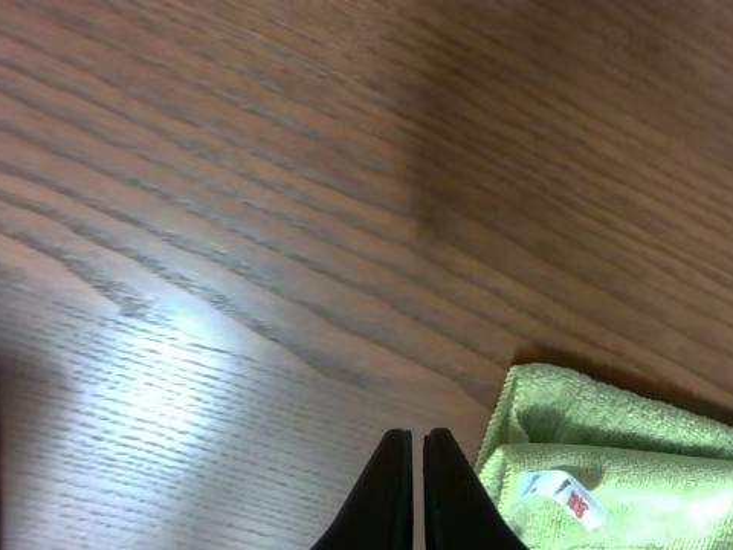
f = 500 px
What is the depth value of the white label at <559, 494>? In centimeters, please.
20.1 cm
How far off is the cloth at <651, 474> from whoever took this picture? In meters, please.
0.202 m
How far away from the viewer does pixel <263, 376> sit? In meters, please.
0.196 m
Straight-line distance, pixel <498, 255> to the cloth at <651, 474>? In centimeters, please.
11.7 cm
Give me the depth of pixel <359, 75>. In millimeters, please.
174 mm
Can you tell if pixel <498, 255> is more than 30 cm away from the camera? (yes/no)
no
